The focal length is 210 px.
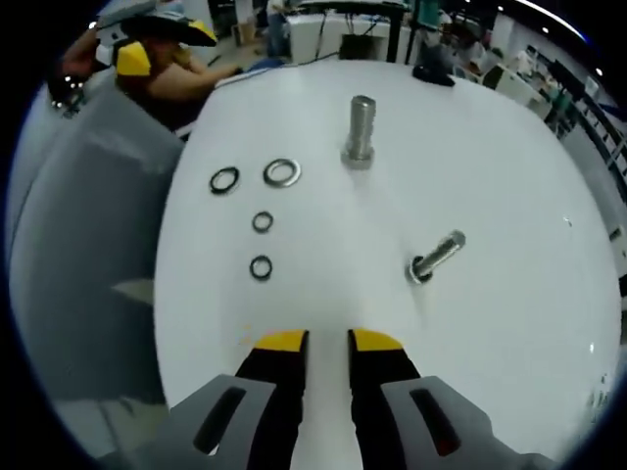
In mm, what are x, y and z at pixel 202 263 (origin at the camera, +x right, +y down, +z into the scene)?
(-97, 20, 149)

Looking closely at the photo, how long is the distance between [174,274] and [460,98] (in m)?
0.548

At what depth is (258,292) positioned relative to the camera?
0.139 metres

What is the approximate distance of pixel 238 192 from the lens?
0.178 metres

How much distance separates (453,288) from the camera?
0.133 metres

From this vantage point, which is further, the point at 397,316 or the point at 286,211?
the point at 286,211

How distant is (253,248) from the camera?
15.4cm

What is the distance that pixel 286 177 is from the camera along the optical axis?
183 mm

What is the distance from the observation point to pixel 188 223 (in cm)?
16.6

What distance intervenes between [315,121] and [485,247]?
22.8 centimetres

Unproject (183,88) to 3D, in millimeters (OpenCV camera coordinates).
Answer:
(-384, -422, 367)

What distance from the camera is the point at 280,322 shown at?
0.425 feet

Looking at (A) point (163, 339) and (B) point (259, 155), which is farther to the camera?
(B) point (259, 155)

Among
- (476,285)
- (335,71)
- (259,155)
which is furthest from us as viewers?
(335,71)

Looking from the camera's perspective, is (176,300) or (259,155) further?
(259,155)

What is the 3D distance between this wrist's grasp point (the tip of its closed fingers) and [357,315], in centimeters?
2.3

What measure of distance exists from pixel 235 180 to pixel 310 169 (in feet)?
0.237

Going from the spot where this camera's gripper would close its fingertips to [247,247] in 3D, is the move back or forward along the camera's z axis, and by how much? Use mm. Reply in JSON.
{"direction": "forward", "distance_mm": 29}

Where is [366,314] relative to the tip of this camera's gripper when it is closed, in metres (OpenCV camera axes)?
(0.027, -0.011, 0.004)

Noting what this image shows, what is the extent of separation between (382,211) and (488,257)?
11.0 cm

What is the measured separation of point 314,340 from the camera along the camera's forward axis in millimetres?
124

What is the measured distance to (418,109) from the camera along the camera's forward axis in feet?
0.791

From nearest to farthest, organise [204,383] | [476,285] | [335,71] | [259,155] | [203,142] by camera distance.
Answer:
[204,383]
[476,285]
[259,155]
[203,142]
[335,71]

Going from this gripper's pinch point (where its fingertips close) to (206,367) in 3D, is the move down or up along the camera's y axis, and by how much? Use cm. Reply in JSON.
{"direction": "down", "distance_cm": 3.2}

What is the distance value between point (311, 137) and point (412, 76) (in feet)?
1.094

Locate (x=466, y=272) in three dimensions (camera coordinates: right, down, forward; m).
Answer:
(0.119, 0.027, 0.138)

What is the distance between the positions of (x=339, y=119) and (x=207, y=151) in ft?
0.544
